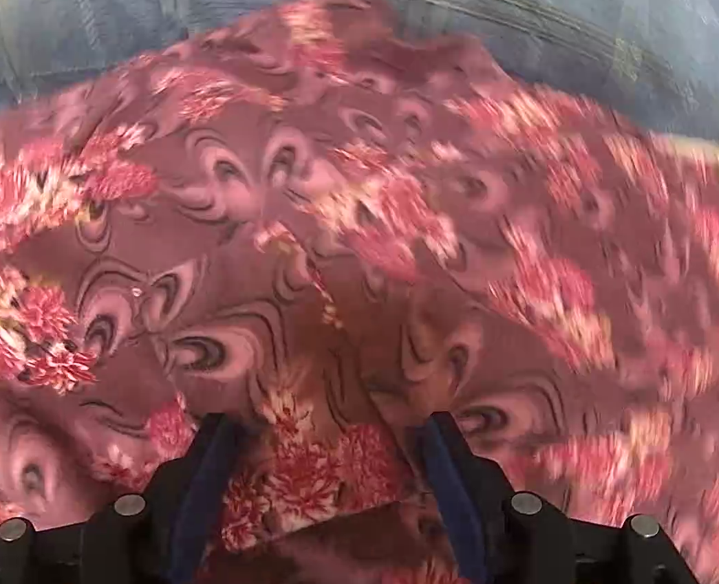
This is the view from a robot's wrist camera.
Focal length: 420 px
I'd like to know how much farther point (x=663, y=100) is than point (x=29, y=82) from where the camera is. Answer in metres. 0.054 m.
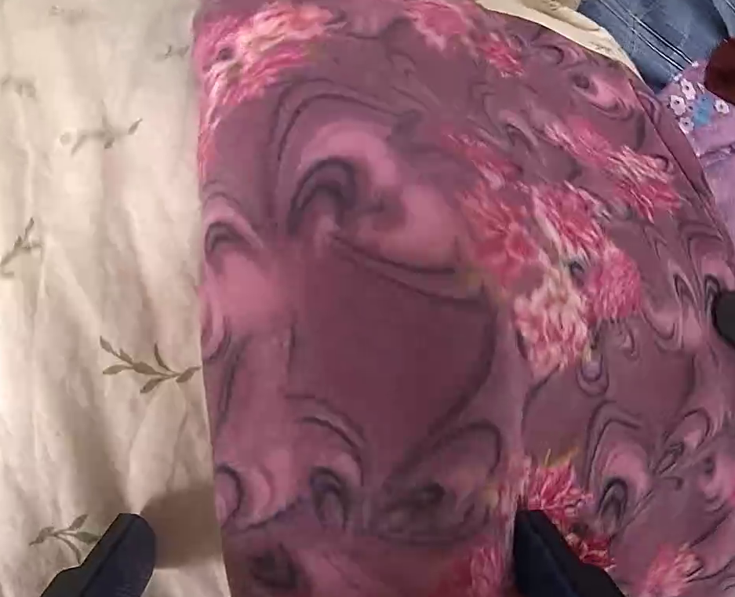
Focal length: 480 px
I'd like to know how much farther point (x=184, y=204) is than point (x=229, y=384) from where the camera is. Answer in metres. 0.047 m.
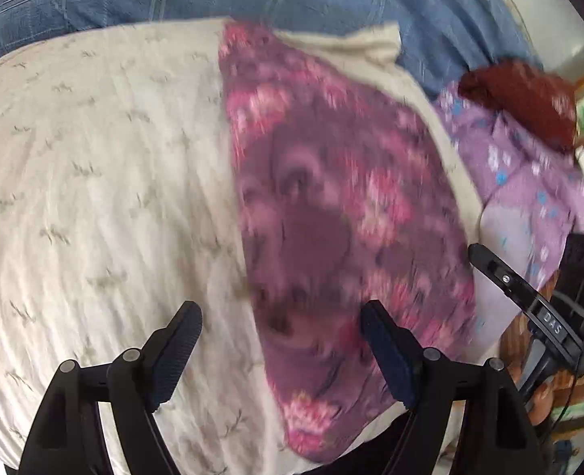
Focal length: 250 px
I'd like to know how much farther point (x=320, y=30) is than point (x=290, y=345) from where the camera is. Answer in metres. 0.172 m.
